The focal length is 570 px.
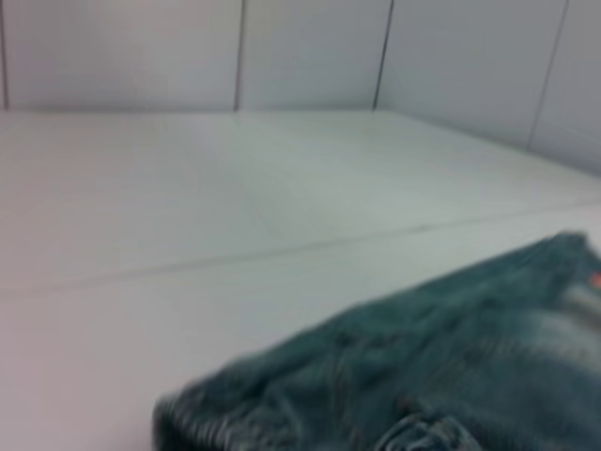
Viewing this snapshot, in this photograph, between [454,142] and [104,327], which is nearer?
[104,327]

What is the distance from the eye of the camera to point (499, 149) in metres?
1.047

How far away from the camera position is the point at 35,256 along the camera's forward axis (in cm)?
45.0

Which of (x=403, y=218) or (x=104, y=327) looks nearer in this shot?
(x=104, y=327)

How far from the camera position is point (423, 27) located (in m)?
1.215

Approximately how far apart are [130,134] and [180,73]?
21.2 cm

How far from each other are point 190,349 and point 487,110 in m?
0.936

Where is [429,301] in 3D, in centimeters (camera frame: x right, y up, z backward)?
(9.9, -5.4, -42.1)

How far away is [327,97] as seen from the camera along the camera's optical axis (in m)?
1.204

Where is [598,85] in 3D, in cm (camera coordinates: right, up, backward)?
(50.6, 23.7, -96.1)

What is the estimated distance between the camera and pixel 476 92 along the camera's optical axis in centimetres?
114.1

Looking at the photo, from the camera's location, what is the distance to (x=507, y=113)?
3.589ft

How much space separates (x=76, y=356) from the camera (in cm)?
34.0

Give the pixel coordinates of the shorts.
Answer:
(441,366)

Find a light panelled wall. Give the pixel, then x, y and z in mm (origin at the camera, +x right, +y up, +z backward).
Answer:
[300, 47], at (12, 350, -1112)

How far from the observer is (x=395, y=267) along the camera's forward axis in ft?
1.677

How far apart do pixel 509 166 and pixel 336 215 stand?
44.4 centimetres

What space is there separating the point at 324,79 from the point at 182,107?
12.75 inches

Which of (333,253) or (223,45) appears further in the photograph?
(223,45)
